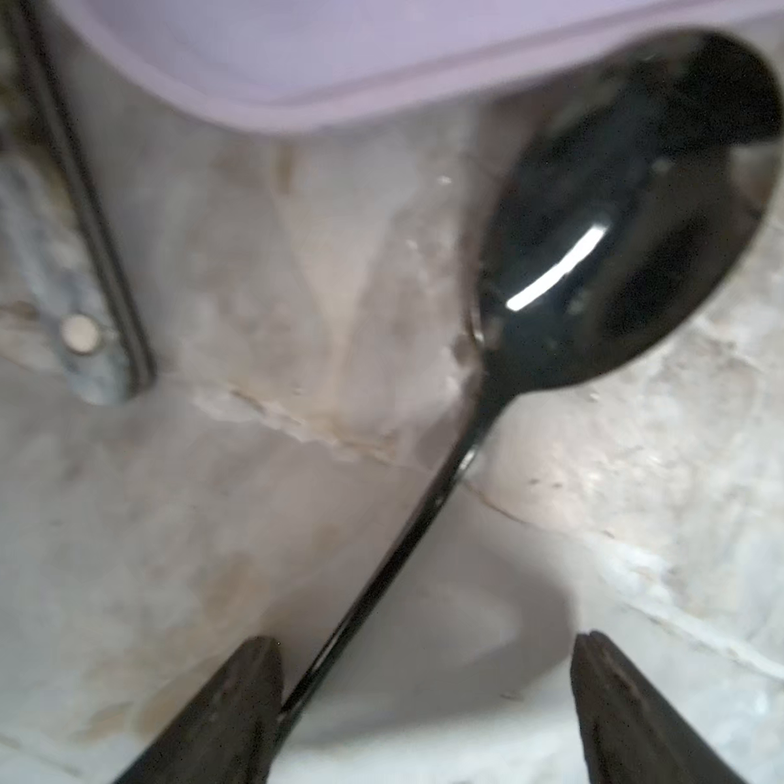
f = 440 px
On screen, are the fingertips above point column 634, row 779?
Yes.
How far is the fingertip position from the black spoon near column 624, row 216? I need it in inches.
3.5 in.
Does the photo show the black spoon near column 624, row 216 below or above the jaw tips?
Above.
